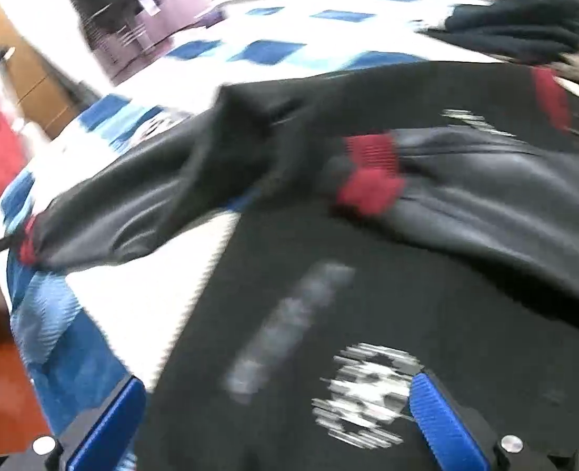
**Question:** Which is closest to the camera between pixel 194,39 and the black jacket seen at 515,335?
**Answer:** The black jacket seen at 515,335

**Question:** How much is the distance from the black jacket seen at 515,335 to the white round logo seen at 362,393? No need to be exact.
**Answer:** 10 centimetres

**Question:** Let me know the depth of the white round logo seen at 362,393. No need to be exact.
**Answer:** 16 centimetres

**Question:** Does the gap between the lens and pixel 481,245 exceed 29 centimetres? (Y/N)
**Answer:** N

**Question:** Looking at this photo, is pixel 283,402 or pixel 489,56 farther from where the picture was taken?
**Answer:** Pixel 489,56

